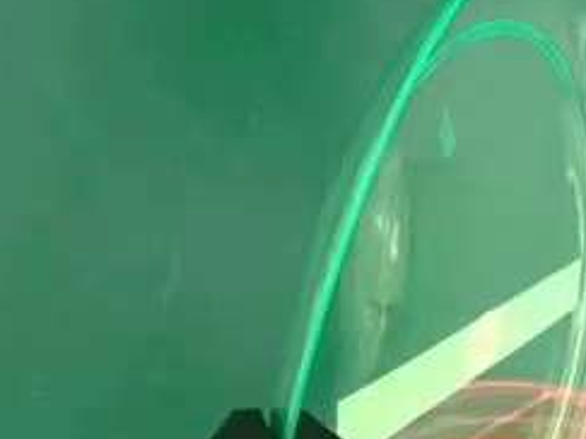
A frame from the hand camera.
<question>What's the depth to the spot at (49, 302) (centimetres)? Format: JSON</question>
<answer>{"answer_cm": 20.6}</answer>
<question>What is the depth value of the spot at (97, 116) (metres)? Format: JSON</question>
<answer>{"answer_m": 0.217}</answer>
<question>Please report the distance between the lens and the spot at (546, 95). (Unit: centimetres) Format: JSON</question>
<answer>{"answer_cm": 24.1}</answer>
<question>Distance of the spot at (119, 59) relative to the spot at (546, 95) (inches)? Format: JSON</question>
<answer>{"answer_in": 4.8}</answer>
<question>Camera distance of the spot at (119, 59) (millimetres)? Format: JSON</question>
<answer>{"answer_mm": 220}</answer>
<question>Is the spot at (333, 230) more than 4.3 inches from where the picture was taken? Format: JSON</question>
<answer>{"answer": true}</answer>
